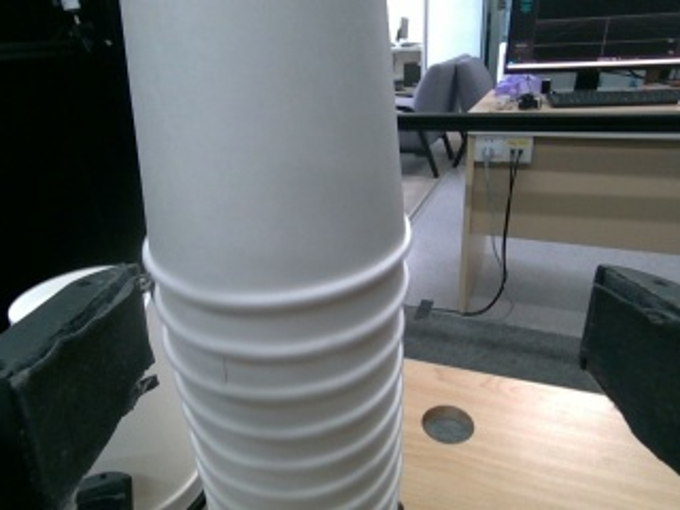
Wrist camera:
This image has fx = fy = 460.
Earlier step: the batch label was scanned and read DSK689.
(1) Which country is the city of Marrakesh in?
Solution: Marrakesh is in Morocco.
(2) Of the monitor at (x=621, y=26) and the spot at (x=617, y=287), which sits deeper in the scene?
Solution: the monitor at (x=621, y=26)
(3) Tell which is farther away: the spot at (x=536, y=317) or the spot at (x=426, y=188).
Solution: the spot at (x=426, y=188)
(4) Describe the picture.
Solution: A stack of upside-down white cups stands between two dark gripper fingers, with a wooden tabletop, a desk with a screen and some chairs behind.
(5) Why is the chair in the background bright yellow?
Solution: It isn't yellow; it's greyish purple.
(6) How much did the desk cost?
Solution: Can't tell from the photo.
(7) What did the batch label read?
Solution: The batch label read DSK689.
